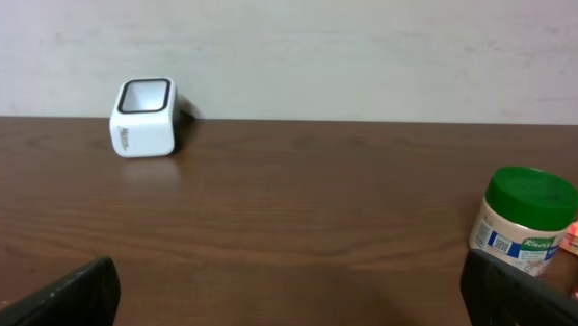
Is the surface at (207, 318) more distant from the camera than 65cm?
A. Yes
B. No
B. No
